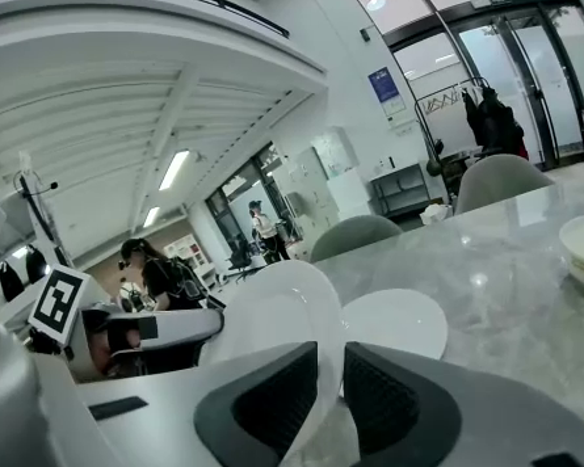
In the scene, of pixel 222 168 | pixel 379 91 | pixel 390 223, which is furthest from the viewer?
pixel 222 168

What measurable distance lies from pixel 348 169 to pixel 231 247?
3.629 metres

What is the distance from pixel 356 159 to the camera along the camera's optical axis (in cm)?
282.0

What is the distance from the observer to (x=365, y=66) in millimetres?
2254

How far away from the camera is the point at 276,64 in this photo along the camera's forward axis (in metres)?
1.813

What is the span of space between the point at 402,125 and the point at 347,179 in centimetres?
110.9

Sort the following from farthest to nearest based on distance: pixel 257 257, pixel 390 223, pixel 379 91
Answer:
pixel 257 257, pixel 379 91, pixel 390 223

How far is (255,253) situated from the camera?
5096 mm

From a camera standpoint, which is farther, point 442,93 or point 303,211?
point 303,211

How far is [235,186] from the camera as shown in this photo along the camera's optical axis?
479.0 centimetres

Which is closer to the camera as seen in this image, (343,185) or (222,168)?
(343,185)

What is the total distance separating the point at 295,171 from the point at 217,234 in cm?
289.6

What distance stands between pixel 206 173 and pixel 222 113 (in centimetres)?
219.2

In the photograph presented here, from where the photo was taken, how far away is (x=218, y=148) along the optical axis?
152.52 inches

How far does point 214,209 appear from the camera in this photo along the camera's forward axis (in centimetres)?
516.4

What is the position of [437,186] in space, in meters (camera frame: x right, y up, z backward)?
(1.965, 0.682, -2.232)

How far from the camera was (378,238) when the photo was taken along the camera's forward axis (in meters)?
0.465

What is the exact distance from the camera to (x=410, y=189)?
8.007 ft

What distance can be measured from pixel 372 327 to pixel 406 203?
2885mm

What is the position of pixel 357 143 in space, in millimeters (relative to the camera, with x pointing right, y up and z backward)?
(946, 1381, -2755)

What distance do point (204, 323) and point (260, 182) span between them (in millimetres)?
4459

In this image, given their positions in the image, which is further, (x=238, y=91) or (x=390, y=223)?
(x=238, y=91)

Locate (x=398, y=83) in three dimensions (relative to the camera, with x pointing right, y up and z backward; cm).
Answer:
(134.1, 210.3, -210.6)
